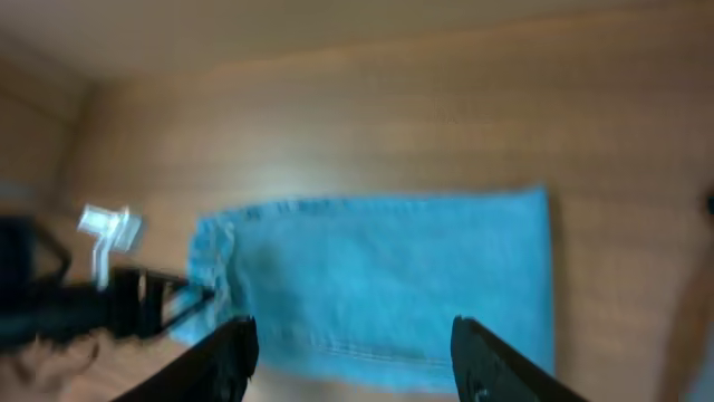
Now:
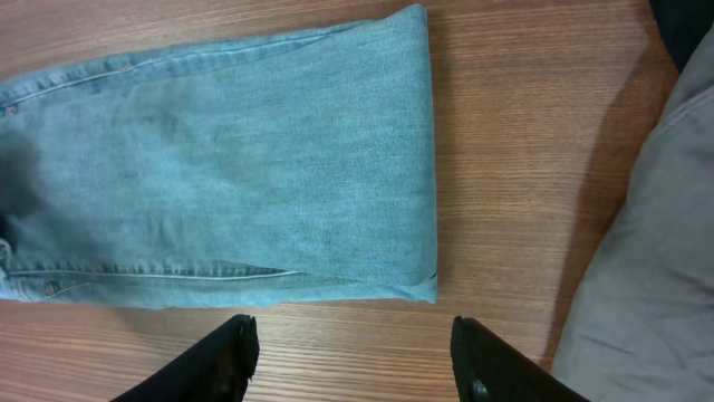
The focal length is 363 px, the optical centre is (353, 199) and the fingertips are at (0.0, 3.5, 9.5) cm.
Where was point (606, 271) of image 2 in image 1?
out of view
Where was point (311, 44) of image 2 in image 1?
[466, 204]
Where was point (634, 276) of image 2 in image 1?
out of view
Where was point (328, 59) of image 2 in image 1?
[478, 216]
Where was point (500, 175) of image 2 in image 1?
[602, 317]
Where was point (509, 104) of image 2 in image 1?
[607, 265]
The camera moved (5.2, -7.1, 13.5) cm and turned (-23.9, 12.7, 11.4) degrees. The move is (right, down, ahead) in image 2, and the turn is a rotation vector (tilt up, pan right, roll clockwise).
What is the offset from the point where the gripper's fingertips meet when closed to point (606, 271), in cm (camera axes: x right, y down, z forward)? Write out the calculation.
In image 1: out of view, so can't triangulate
Depth by eye ≈ 25.1 cm
Right of the camera ≈ 17.7 cm
Down from the camera ≈ 5.0 cm
From the fingertips = (right, down, depth) − fingertips = (17.7, 5.0, 25.1) − (0.0, 3.5, 9.5) = (17.7, 1.5, 15.6) cm
Between the fingers? no
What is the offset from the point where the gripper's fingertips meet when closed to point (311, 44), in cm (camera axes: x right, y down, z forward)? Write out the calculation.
In image 1: (466, 204)
Lens distortion: small
Without the rotation = (466, 204) rotated by (23.9, -12.7, -11.4) degrees = (371, 31)
Shift in x = 371 − 311 = 60 px
Pixels from centre = 371 − 353 = 18 px
Depth = (focal length × move right − pixels from centre × move ahead) / shift = (363 × 5.2 − 18 × 13.5) / 60 = (1887.6 − 243) / 60 = 1644.6 / 60 = 27.4 cm
Right of the camera ≈ -3.2 cm
Down from the camera ≈ -11.9 cm
From the fingertips = (right, down, depth) − fingertips = (-3.2, -11.9, 27.4) − (0.0, 3.5, 9.5) = (-3.2, -15.4, 17.9) cm
Between the fingers? no
